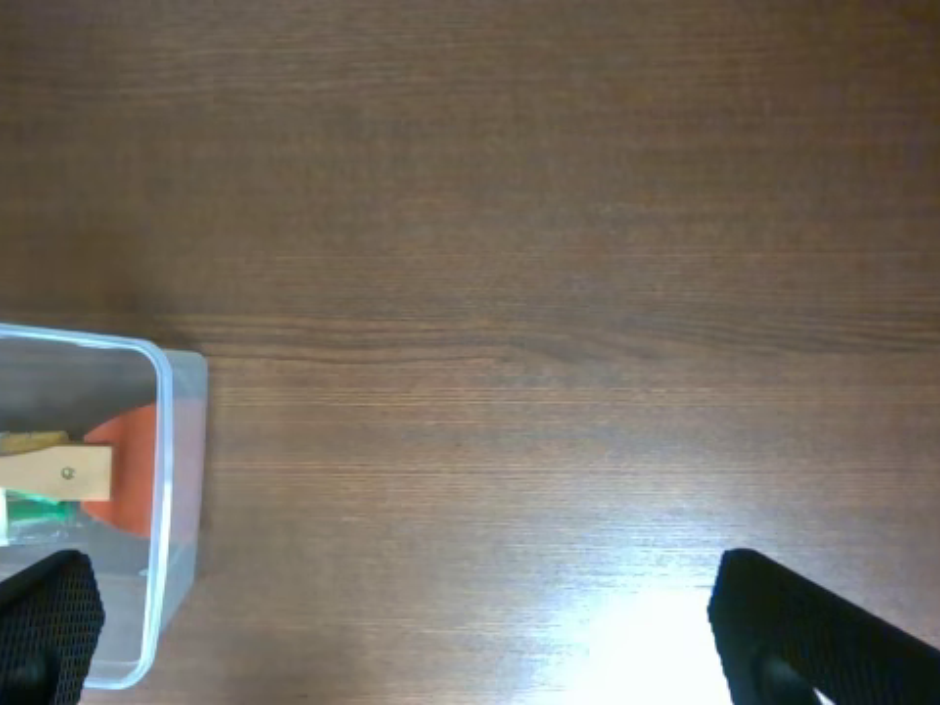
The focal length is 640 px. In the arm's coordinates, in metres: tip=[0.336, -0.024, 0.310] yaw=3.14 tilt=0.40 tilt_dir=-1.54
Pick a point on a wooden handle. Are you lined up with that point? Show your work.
Wooden handle: at (59, 470)
Going straight down, the gripper lands at: (405, 389)
Error right in the picture ≈ -0.211 m
Error up in the picture ≈ -0.048 m
Picture right, in the arm's axes = (cos(yaw), sin(yaw)) = (cos(3.14), sin(3.14)) = (-1.000, 0.002)
Picture up, in the arm's axes = (-sin(yaw), cos(yaw)) = (-0.002, -1.000)
Move = error right × picture right + error up × picture up = -0.211 × (-1.000, 0.002) + (-0.048) × (-0.002, -1.000) = (0.211, 0.048) m
Target = tip + move = (0.336, -0.024) + (0.211, 0.048) = (0.547, 0.024) m
Distance to move = √(0.211² + 0.048²) = 0.216 m
Lined up (within 0.02 m)? 0.216 ≥ 0.02, so no
